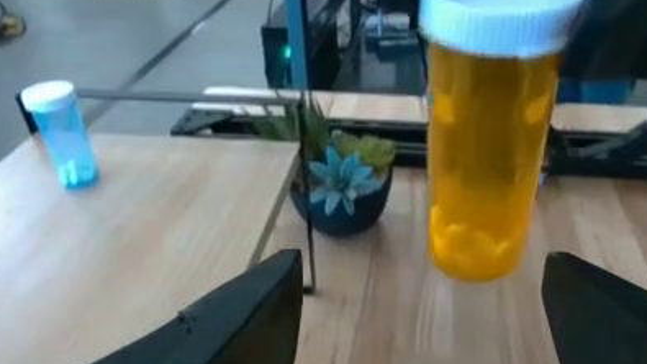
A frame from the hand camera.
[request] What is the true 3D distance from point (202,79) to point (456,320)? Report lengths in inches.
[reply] 106.9 inches
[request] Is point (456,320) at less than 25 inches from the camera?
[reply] Yes
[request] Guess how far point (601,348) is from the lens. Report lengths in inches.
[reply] 3.1 inches
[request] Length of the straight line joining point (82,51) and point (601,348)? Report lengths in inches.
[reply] 146.2 inches
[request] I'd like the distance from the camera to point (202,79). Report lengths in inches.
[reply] 115.9 inches
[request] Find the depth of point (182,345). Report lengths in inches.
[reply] 2.7 inches
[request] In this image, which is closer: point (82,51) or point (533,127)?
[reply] Point (533,127)
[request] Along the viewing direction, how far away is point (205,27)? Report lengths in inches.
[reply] 143.6 inches
